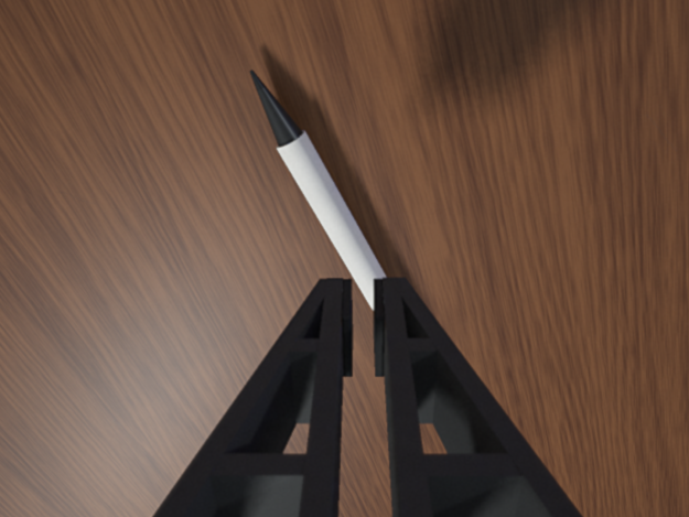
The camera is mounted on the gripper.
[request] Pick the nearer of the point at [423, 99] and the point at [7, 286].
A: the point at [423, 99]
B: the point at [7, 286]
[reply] A: the point at [423, 99]
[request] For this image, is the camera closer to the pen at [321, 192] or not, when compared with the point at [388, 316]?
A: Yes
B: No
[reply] B: No
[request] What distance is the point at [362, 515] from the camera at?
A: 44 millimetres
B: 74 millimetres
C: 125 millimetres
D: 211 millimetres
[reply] D: 211 millimetres
